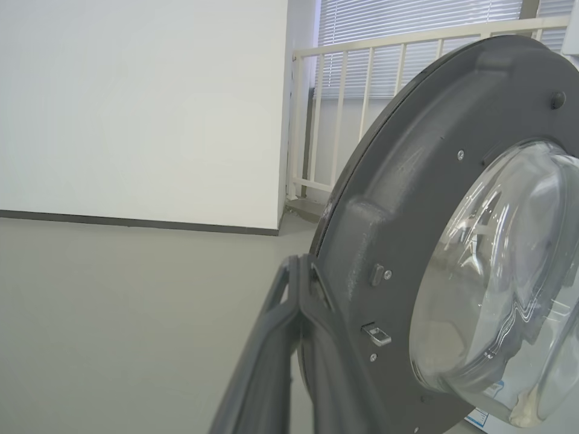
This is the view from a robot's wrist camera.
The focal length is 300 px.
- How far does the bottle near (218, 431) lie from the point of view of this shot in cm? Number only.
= No bottle visible
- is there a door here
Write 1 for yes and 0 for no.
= 1
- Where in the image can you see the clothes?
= Clothes not visible
